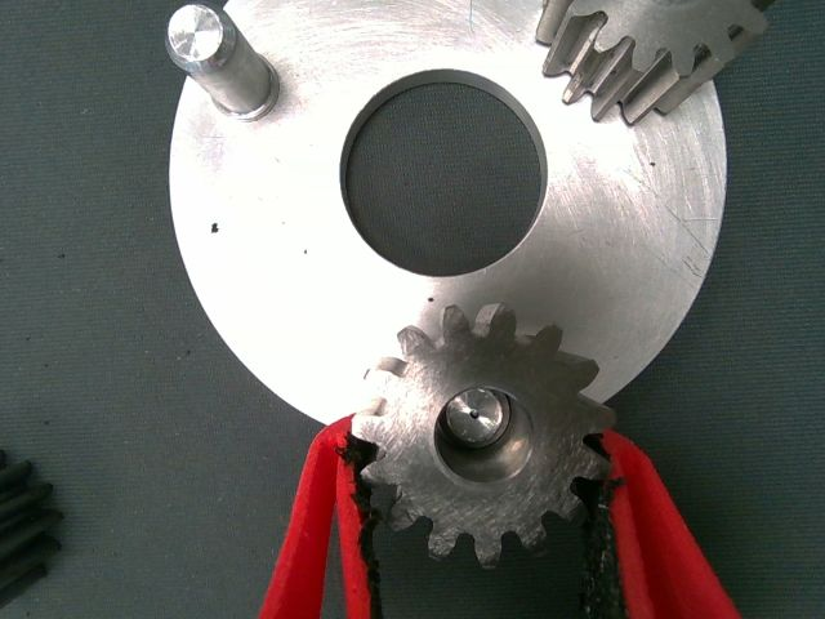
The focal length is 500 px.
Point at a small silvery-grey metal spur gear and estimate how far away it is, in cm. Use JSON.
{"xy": [480, 422], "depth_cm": 9.1}
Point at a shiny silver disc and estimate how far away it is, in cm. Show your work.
Pixel: (307, 306)
Opposite edges: (173, 211), (722, 211)
Size in the image = 722 - 173 = 549 px
Physical size ≈ 13.5 cm
Depth = focal length × physical size / size in the image = 500 × 13.5 / 549 = 12.3 cm
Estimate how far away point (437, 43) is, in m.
0.121
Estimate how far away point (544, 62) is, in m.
0.120
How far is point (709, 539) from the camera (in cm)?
13.0
